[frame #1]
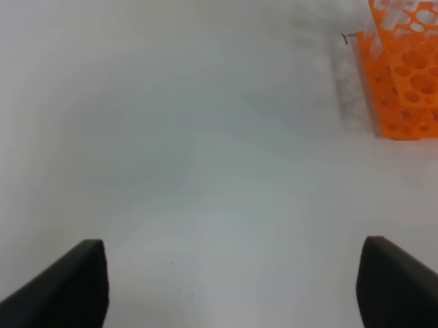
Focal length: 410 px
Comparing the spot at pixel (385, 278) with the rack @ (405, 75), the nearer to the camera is the spot at pixel (385, 278).
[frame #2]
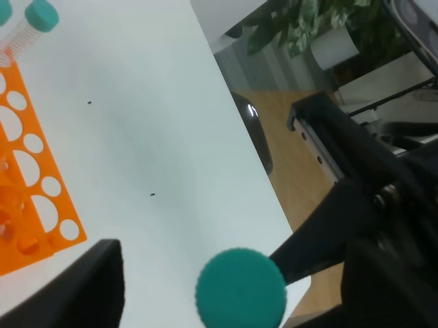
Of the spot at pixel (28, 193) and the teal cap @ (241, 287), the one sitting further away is the spot at pixel (28, 193).
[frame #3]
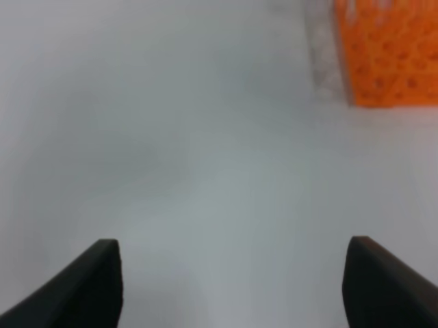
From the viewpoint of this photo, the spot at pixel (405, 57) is 42.0 cm away.
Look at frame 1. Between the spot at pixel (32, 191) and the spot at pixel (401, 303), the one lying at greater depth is the spot at pixel (32, 191).
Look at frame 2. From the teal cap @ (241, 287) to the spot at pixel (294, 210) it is 263.3 cm.
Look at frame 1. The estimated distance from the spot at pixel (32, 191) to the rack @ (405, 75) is 38.3 cm.
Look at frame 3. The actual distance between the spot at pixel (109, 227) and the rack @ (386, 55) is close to 32.1 cm.
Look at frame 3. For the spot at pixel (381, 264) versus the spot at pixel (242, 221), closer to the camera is the spot at pixel (381, 264).
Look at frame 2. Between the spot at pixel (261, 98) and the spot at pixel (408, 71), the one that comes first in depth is the spot at pixel (261, 98).
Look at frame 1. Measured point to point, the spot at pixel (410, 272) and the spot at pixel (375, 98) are 40.8 cm apart.
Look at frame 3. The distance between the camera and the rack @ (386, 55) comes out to 42.6 cm.
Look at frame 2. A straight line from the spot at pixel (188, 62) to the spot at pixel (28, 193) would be 42.7 cm long.
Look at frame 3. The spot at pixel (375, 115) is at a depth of 45.2 cm.
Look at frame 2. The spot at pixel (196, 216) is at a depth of 54.8 cm.
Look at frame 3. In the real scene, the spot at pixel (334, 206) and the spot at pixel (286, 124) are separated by 10.2 cm, point to point.
